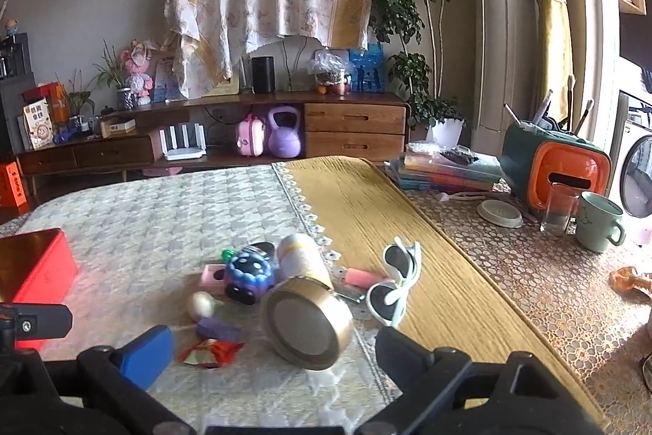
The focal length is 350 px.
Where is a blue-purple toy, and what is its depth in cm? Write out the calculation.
Position in the image: (248, 277)
Endpoints: (222, 276), (275, 272)
Apparent size = sqrt((275 - 222)^2 + (276 - 272)^2) = 53 px
True size: about 5.1 cm
Depth = focal length * true size / apparent size = 350 * 5.1 / 53 = 33.7 cm
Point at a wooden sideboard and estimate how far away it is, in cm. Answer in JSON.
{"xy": [355, 126], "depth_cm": 161.7}
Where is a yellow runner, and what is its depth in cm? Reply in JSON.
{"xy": [359, 218], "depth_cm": 50.1}
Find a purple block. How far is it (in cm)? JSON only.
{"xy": [220, 329], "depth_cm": 30.4}
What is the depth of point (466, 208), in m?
0.526
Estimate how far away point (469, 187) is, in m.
0.563
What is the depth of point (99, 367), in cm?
7.7
